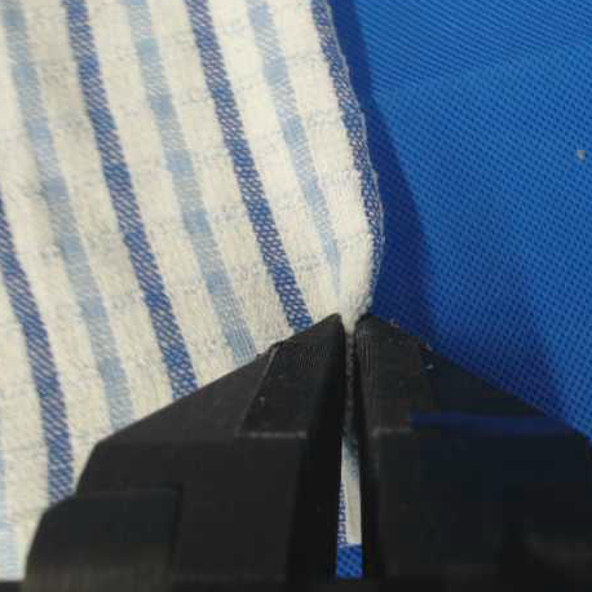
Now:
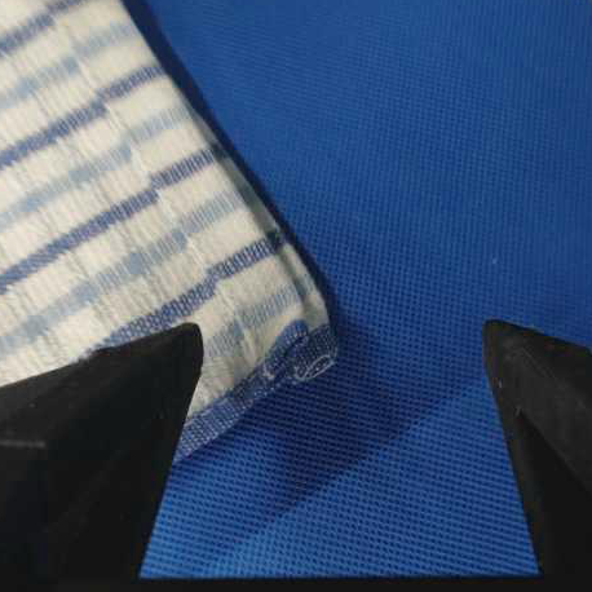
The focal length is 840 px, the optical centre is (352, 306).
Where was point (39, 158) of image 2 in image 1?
out of view
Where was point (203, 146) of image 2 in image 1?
out of view
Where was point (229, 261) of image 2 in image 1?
out of view
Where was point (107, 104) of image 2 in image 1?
out of view
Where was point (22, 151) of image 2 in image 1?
out of view
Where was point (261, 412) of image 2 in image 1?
out of view
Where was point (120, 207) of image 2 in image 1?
out of view
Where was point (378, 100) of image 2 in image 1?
out of view
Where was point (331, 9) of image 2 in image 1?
out of view
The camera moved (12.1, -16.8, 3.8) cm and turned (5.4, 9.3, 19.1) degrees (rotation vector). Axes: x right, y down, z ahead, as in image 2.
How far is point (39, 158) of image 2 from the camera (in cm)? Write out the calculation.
Match in image 1: out of view, so can't triangulate
Depth by eye ≈ 20.4 cm
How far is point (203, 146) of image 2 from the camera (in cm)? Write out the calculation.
Match in image 1: out of view, so can't triangulate
Depth by eye ≈ 20.5 cm
